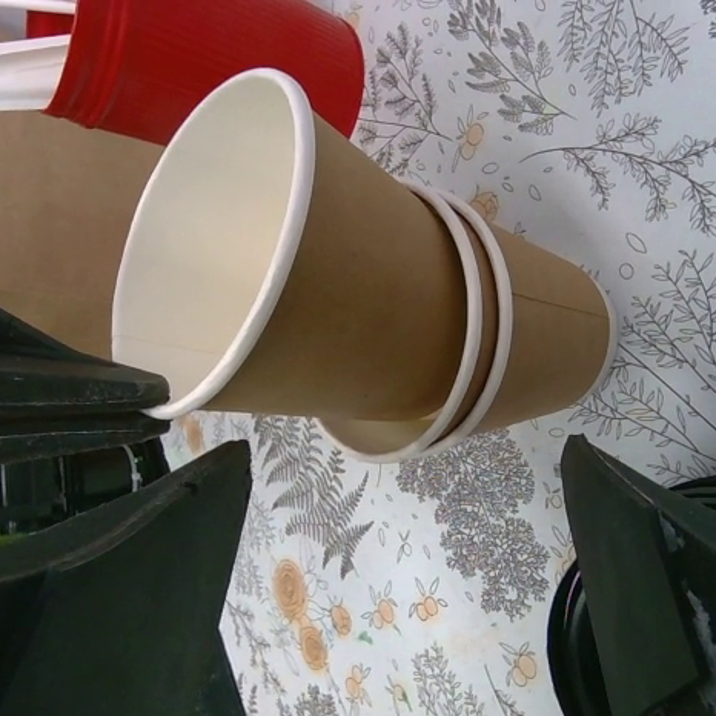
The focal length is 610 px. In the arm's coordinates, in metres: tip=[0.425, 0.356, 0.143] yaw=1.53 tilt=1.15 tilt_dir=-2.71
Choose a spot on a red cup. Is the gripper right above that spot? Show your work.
Red cup: at (212, 62)
Where the gripper would land: (634, 441)
Error right in the image ≈ -0.166 m
Error up in the image ≈ 0.186 m
Image right, in the arm's axes = (cos(yaw), sin(yaw)) = (cos(1.53), sin(1.53)) = (0.041, 0.999)
Image up, in the arm's axes = (-sin(yaw), cos(yaw)) = (-0.999, 0.041)
Move = error right * image right + error up * image up = -0.166 * (0.041, 0.999) + 0.186 * (-0.999, 0.041) = (-0.193, -0.158) m
Goal = tip + move = (0.425, 0.356) + (-0.193, -0.158) = (0.232, 0.198) m
Length of the move = sqrt((-0.193)^2 + (-0.158)^2) = 0.249 m
Lined up (within 0.02 m)? 0.249 >= 0.02, so no
